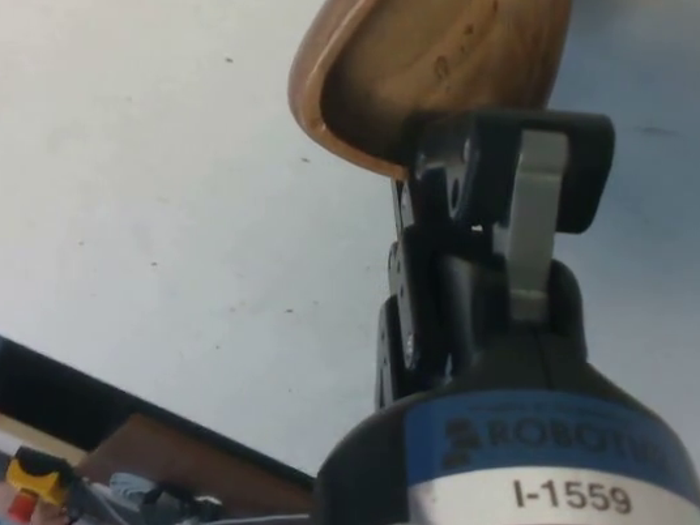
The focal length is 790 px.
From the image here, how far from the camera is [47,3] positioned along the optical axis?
0.331 meters

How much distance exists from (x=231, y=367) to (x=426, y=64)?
39.9 cm

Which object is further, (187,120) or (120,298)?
(120,298)

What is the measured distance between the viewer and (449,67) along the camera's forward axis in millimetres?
241

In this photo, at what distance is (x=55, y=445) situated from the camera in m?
1.232

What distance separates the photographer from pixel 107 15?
0.325 metres

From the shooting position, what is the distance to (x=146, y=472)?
41.65 inches

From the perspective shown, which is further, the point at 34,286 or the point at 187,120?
the point at 34,286

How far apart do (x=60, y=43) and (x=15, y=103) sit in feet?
0.211

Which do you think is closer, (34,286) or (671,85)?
(671,85)

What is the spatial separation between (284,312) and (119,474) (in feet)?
2.383

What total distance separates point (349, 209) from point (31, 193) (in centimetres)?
20.3

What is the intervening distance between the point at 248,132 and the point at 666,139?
17.5 cm

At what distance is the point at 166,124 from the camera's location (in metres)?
0.374

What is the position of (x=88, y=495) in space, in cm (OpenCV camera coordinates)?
(-44.9, 40.0, 135.6)

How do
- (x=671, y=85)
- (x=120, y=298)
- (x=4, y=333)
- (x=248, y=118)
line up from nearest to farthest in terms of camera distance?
(x=671, y=85)
(x=248, y=118)
(x=120, y=298)
(x=4, y=333)

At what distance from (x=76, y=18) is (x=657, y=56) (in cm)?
22.8

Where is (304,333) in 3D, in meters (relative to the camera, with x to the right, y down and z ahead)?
(-0.029, 0.046, 0.514)

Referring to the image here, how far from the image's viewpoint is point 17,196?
474 mm

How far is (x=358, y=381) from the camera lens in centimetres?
55.0

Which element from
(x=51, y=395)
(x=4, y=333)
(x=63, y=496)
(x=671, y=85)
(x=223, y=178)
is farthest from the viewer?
(x=51, y=395)

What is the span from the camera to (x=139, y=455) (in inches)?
39.78

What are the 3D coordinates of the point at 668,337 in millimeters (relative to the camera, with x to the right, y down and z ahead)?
(157, 37, 398)
